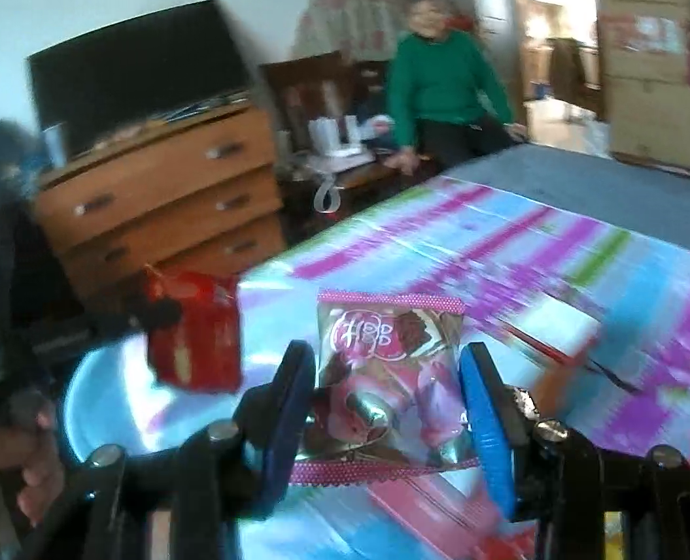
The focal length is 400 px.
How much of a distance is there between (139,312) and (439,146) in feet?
5.328

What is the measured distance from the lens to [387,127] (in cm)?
174.2

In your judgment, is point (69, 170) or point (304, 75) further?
point (304, 75)

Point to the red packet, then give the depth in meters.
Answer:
[198, 338], 0.253 meters

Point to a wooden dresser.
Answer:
[166,195]

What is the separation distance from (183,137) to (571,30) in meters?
4.079

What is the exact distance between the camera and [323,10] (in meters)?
1.668

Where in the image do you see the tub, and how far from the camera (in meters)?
(101,418), 0.409 meters

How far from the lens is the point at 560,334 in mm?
342

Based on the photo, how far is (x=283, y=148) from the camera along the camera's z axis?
1663mm

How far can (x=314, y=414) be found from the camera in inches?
4.44

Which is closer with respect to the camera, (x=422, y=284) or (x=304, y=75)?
(x=422, y=284)

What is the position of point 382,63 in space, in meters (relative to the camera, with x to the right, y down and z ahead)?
(0.188, -1.171, 1.952)

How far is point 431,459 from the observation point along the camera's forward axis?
10.6 centimetres

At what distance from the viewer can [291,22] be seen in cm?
161.6

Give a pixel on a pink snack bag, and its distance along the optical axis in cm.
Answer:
[388, 358], 11.9 cm

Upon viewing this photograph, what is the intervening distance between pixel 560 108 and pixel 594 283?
396.5 cm

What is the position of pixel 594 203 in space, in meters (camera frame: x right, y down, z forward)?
(0.601, -0.181, 0.825)

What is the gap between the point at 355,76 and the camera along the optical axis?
187.7cm

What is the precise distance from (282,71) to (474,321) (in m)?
1.531

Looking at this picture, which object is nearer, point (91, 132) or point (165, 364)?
point (165, 364)
